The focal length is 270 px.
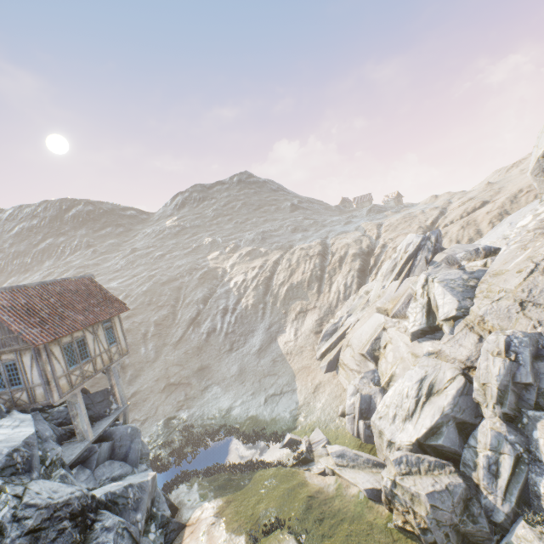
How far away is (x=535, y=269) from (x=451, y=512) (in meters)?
12.7

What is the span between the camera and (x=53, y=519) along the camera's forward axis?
8.34m

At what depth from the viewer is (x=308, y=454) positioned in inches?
726

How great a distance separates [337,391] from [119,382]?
17.3 m

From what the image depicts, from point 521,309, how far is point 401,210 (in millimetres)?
54642

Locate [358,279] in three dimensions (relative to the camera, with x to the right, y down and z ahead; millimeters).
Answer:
(12023, 1007, 37906)

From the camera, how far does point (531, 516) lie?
33.6ft

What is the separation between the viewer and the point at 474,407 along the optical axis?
1398cm

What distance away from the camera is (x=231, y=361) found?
3366 cm

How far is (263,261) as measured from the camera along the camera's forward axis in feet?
184

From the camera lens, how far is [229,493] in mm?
16688

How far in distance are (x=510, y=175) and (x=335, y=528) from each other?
198ft

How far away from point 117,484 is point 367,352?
19131 millimetres

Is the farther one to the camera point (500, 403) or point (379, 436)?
point (379, 436)

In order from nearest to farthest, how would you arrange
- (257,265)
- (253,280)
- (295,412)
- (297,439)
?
1. (297,439)
2. (295,412)
3. (253,280)
4. (257,265)

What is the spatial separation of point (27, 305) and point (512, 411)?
24.1m

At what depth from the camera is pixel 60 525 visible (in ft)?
27.8

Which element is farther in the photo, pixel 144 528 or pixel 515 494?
pixel 144 528

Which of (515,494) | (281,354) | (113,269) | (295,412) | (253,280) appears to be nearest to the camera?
(515,494)

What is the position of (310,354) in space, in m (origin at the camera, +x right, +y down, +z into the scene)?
(4.32, 9.17, 30.41)

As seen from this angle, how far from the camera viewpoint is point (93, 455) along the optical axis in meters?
14.9

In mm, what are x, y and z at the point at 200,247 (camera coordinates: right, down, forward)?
(-19458, -6563, 73688)

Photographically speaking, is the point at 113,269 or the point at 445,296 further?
the point at 113,269
